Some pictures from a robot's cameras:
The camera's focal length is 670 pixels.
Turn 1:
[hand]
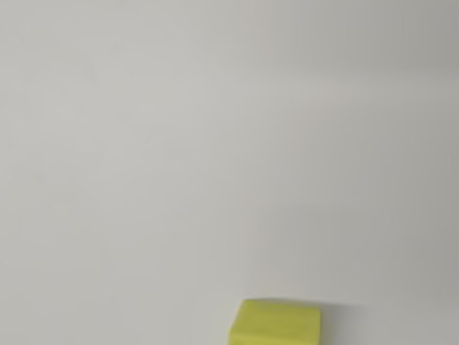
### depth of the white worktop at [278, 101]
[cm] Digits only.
42.0

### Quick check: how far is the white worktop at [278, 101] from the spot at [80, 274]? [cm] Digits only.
17.9

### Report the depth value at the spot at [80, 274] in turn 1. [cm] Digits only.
46.6

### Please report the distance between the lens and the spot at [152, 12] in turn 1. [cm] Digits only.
42.2

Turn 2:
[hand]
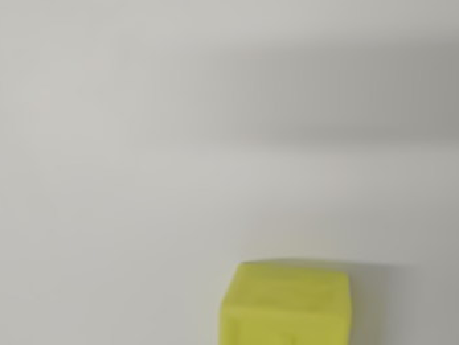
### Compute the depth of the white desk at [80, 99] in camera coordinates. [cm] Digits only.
31.8

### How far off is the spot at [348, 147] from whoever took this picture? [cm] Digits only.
30.3

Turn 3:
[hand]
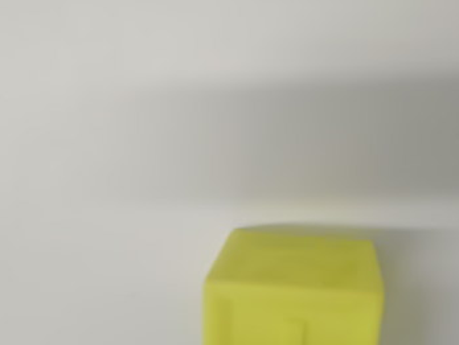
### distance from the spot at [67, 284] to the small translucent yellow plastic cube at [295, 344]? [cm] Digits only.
10.3

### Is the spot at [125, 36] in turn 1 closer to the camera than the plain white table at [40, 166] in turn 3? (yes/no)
No.

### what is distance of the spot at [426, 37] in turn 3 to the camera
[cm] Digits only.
22.4

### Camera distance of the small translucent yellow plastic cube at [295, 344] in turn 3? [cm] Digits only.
20.1

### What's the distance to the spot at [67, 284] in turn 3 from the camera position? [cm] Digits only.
26.4

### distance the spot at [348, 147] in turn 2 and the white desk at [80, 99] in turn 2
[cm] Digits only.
12.3

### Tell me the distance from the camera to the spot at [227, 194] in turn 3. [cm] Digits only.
24.6

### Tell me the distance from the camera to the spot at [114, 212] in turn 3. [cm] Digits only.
25.4

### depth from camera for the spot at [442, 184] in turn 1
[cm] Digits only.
41.3

